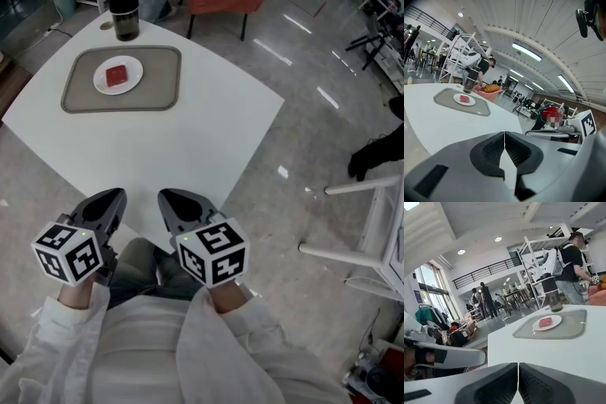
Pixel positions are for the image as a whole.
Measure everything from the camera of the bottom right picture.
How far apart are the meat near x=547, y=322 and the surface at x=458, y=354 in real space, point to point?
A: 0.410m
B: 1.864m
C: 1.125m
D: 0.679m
A

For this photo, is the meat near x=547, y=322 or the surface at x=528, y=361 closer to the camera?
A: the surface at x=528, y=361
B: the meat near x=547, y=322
A

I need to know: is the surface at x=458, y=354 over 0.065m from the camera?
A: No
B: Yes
B

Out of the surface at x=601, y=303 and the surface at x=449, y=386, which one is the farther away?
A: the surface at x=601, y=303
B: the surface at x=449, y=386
A

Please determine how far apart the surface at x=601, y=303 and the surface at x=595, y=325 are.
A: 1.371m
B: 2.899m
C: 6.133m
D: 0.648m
A

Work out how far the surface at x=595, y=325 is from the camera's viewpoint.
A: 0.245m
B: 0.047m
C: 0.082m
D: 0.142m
A

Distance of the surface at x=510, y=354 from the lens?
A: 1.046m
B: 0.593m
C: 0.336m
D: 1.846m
C

